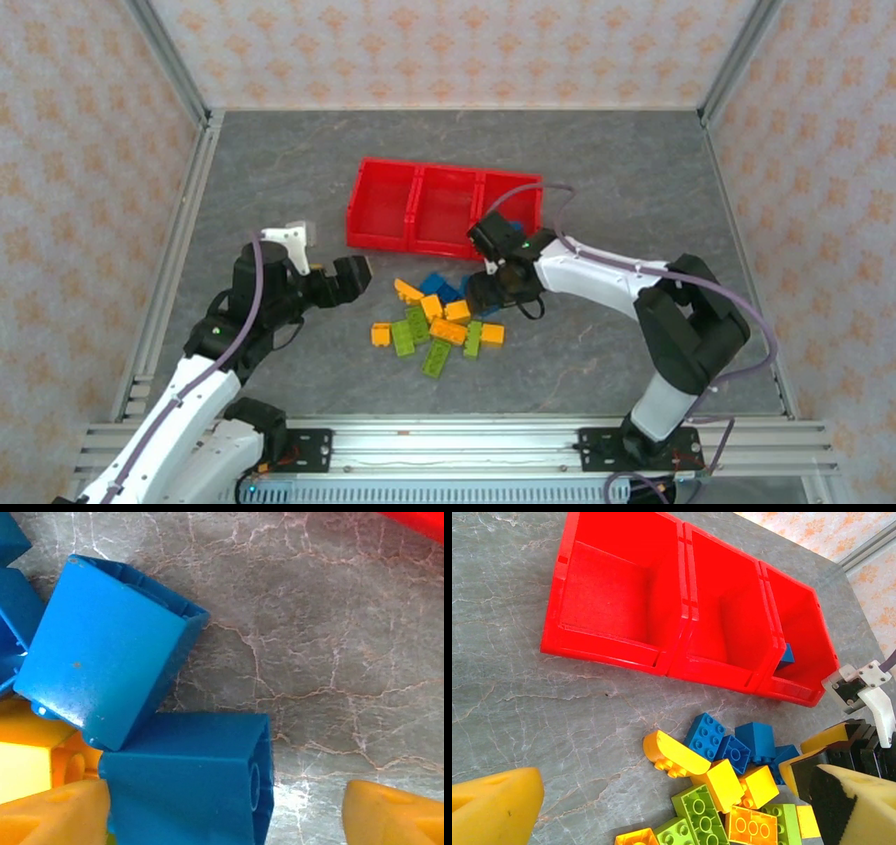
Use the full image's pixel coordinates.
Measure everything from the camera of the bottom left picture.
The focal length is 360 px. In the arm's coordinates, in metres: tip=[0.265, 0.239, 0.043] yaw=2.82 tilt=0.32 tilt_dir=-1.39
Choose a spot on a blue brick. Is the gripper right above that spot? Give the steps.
Blue brick: at (190, 789)
Going straight down, the gripper lands at: (226, 797)
Offset right in the image ≈ -0.008 m
Offset up in the image ≈ 0.006 m
Image right, in the arm's axes = (cos(yaw), sin(yaw)) = (cos(2.82), sin(2.82)) = (-0.949, 0.316)
Image up, in the arm's axes = (-sin(yaw), cos(yaw)) = (-0.316, -0.949)
Move = offset right × image right + offset up × image up = -0.008 × (-0.949, 0.316) + 0.006 × (-0.316, -0.949) = (0.006, -0.008) m
Target = tip + move = (0.265, 0.239) + (0.006, -0.008) = (0.271, 0.231) m
Length of the move = √(0.006² + (-0.008)²) = 0.010 m
Lined up (within 0.02 m)? 0.010 < 0.02, so yes
